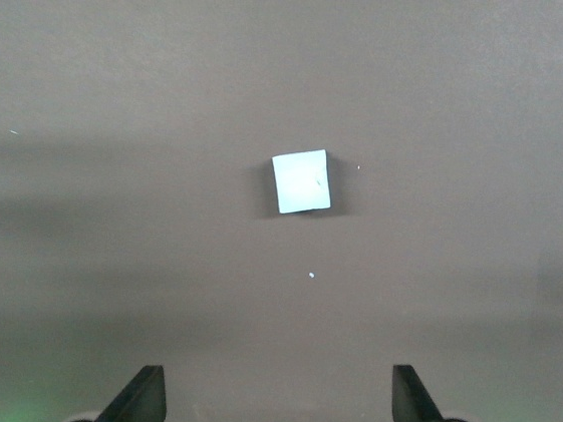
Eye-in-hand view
1. width of the light blue foam cube? Report lengths in centimetres. Tell me briefly.
Roughly 5.5 cm.
